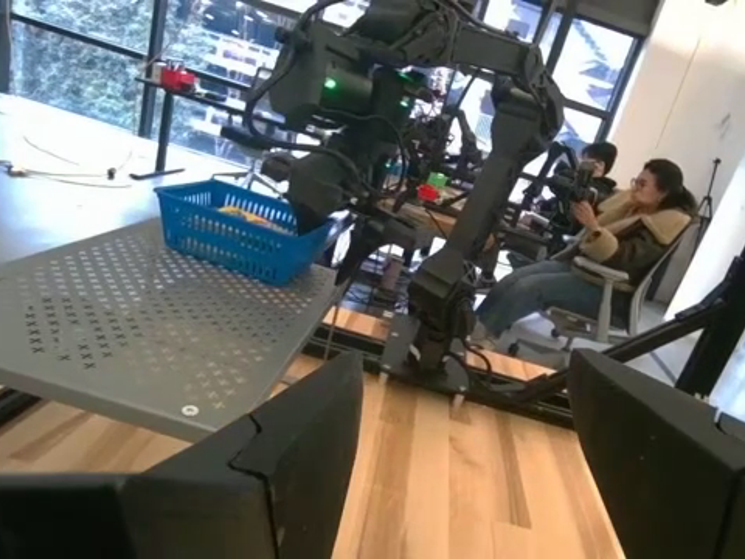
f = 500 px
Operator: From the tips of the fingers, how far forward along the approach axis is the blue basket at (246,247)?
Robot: 371 mm
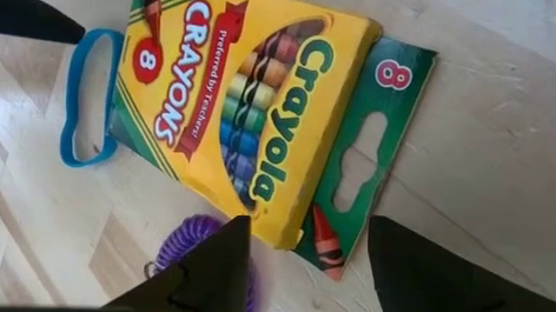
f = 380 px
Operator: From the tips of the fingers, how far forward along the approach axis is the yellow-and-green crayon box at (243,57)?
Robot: 28 mm
